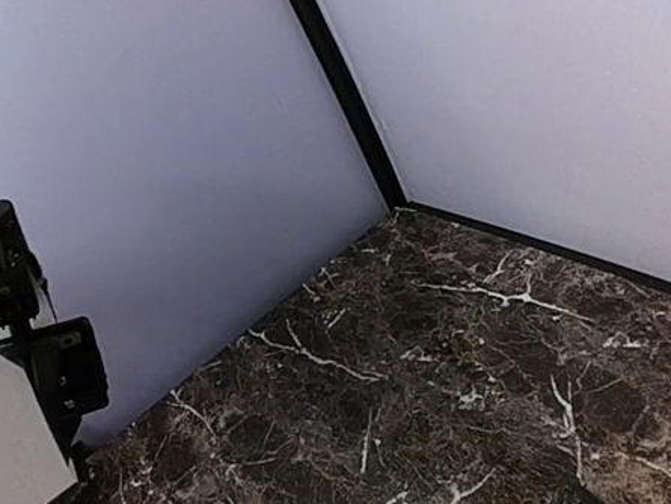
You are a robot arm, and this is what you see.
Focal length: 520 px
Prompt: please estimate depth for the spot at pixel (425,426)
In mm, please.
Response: 541 millimeters.

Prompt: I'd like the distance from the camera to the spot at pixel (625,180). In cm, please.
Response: Depth: 52.7 centimeters.

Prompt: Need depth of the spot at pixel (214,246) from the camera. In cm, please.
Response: Approximately 81.8 centimeters.

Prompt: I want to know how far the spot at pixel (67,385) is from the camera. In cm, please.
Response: The spot at pixel (67,385) sits about 32.0 centimeters away.

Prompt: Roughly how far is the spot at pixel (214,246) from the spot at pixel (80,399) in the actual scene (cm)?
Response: Roughly 50.3 centimeters.

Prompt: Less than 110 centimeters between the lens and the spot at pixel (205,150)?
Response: Yes.

